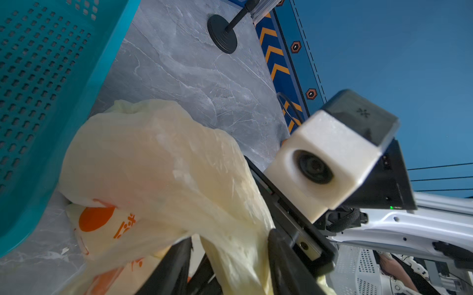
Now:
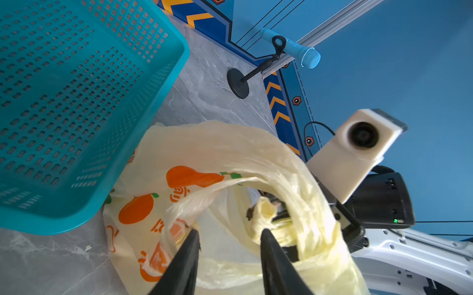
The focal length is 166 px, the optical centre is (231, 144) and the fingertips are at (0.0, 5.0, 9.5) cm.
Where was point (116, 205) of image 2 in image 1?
[75, 209]
